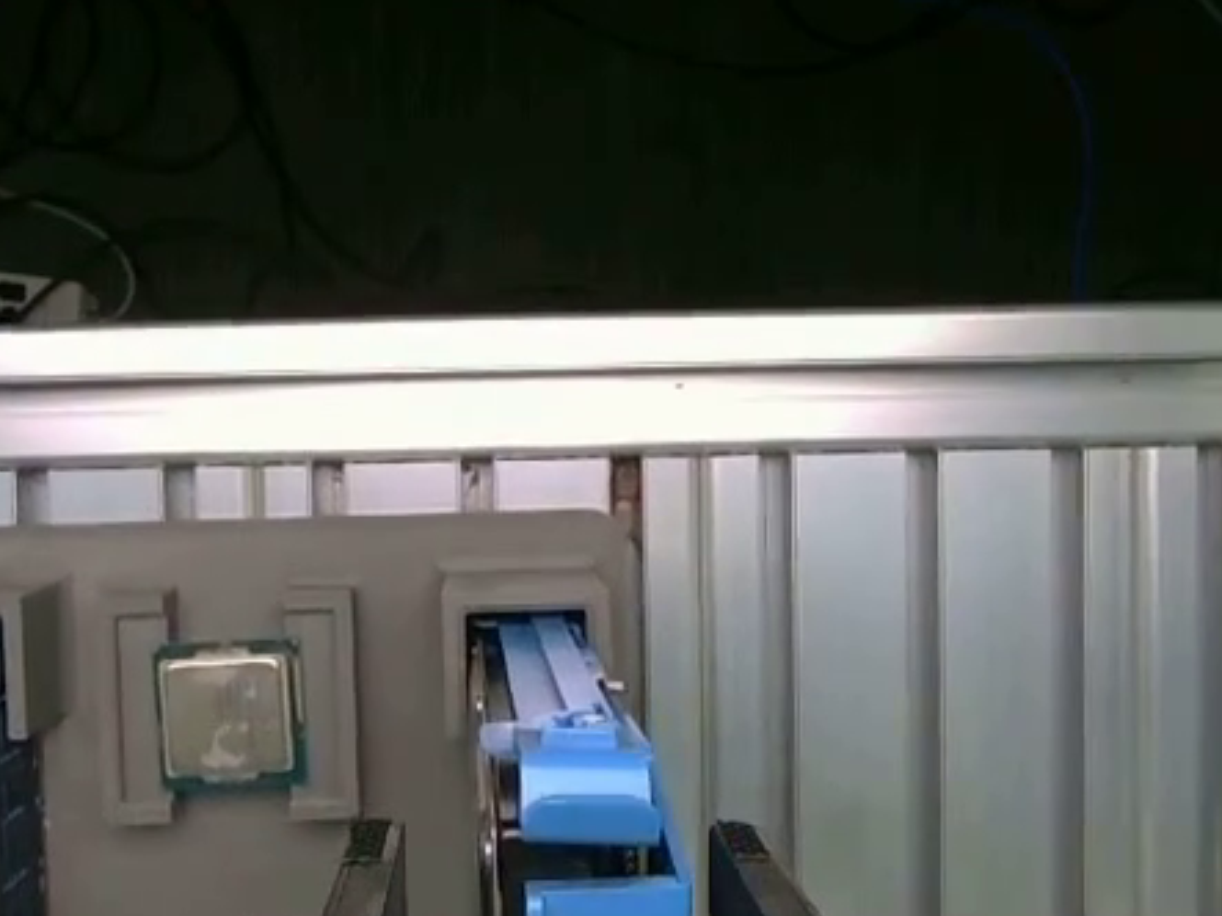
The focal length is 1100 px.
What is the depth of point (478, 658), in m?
0.255
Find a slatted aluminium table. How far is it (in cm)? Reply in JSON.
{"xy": [1049, 680], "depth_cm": 29.4}
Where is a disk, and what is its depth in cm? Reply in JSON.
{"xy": [566, 873], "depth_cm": 13.8}
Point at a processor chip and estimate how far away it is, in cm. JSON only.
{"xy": [227, 718], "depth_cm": 27.2}
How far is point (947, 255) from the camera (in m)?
1.120
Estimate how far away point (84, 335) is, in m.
0.289
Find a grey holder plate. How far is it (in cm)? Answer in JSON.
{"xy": [390, 566], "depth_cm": 28.4}
